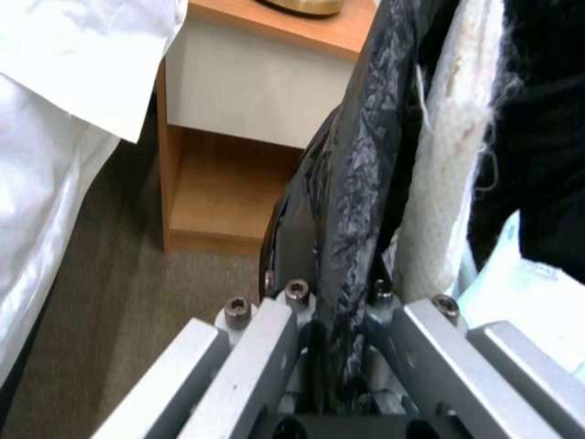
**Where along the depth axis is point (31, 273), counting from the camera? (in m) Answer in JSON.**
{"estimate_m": 0.22}

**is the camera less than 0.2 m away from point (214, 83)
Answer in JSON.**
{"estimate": false}

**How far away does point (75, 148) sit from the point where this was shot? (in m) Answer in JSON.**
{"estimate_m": 0.25}

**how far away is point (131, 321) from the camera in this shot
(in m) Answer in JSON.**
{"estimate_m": 0.61}

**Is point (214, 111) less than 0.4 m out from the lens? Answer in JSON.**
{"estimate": false}

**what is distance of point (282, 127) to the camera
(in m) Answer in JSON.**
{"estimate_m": 0.52}

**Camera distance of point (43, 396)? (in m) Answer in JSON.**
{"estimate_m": 0.51}

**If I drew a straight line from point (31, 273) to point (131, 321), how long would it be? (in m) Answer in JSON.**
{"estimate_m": 0.43}

